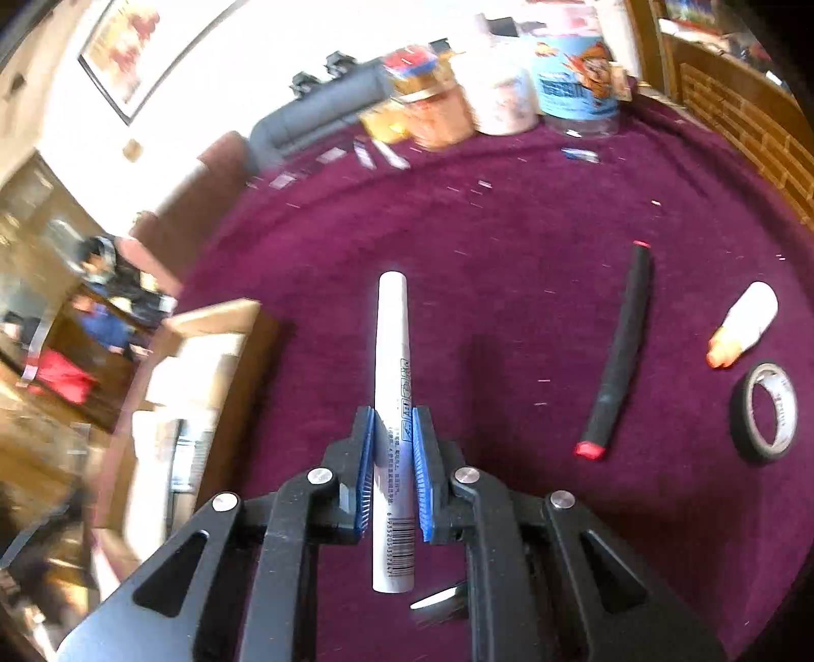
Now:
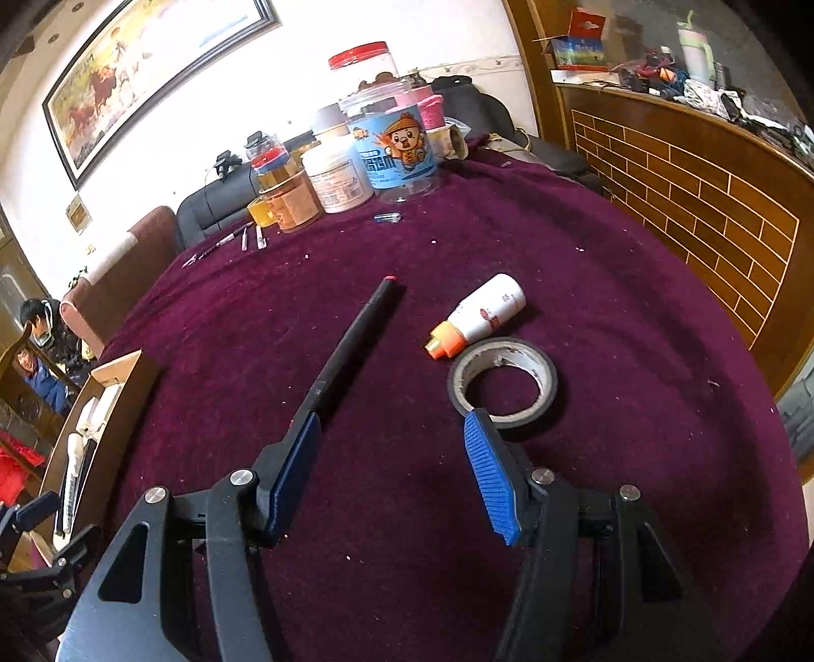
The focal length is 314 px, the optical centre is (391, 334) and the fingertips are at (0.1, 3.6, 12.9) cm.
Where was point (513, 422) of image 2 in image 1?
[773, 454]
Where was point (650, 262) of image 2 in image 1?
out of view
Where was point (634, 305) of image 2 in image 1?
out of view
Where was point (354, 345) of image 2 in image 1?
[632, 333]
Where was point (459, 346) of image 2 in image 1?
[737, 357]
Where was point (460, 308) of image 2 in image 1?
[732, 312]
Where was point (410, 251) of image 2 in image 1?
[631, 206]
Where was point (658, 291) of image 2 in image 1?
out of view
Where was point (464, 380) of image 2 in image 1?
[752, 401]
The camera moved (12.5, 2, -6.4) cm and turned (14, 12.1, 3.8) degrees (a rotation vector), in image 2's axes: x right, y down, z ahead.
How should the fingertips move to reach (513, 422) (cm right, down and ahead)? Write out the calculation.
Same point in image 1: (773, 454)
Lens distortion: too large to triangulate
Depth: about 13.4 cm
Right of the camera: about 5.7 cm
Down from the camera: about 4.1 cm
Offset = (right, down, depth) - fingertips = (5.7, 4.1, 13.4) - (0.1, 3.6, 12.9) = (5.6, 0.5, 0.5) cm
Between the fingers? no
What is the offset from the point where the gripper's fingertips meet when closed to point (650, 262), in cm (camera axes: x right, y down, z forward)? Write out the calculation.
Same point in image 1: out of view, so can't triangulate
Depth: about 16.4 cm
Right of the camera: about 18.7 cm
Down from the camera: about -5.2 cm
Offset = (right, down, depth) - fingertips = (18.7, -5.2, 16.4) - (0.1, 3.6, 12.9) = (18.6, -8.8, 3.5) cm
Between the fingers? no
